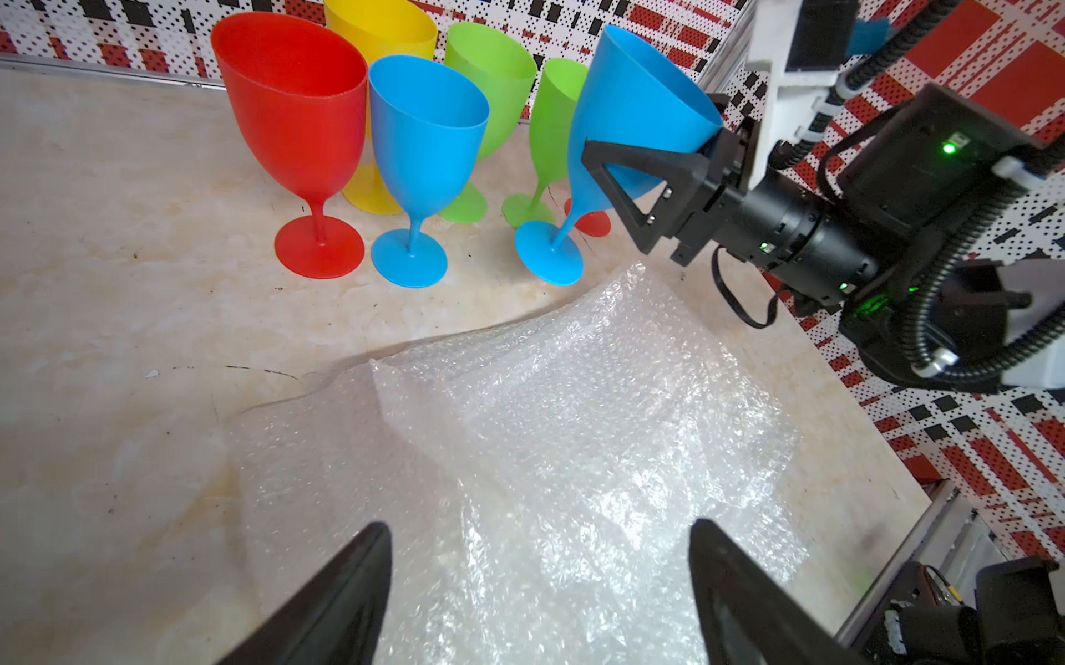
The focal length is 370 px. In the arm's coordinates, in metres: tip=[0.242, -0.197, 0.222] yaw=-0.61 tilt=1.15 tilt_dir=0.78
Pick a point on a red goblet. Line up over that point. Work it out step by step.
Red goblet: pixel (294, 70)
Going straight down, the gripper lands at: (423, 597)
Error right in the image ≈ -0.160 m
Error up in the image ≈ 0.280 m
Image right, in the arm's axes = (cos(yaw), sin(yaw)) = (cos(-0.61), sin(-0.61)) = (0.820, -0.573)
Image up, in the arm's axes = (-sin(yaw), cos(yaw)) = (0.573, 0.820)
Move = error right × image right + error up × image up = -0.160 × (0.820, -0.573) + 0.280 × (0.573, 0.820) = (0.029, 0.321) m
Goal = tip + move = (0.242, -0.197) + (0.029, 0.321) = (0.271, 0.124) m
Length of the move = √(0.029² + 0.321²) = 0.322 m
Lined up before moving (within 0.02 m)? 0.322 ≥ 0.02, so no
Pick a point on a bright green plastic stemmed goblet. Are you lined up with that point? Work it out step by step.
Bright green plastic stemmed goblet: pixel (552, 98)
Going straight down, the gripper lands at: (423, 597)
Error right in the image ≈ 0.034 m
Error up in the image ≈ 0.364 m
Image right, in the arm's axes = (cos(yaw), sin(yaw)) = (cos(-0.61), sin(-0.61)) = (0.820, -0.573)
Image up, in the arm's axes = (-sin(yaw), cos(yaw)) = (0.573, 0.820)
Move = error right × image right + error up × image up = 0.034 × (0.820, -0.573) + 0.364 × (0.573, 0.820) = (0.236, 0.279) m
Goal = tip + move = (0.242, -0.197) + (0.236, 0.279) = (0.478, 0.082) m
Length of the move = √(0.236² + 0.279²) = 0.365 m
Lined up (within 0.02 m)? 0.365 ≥ 0.02, so no
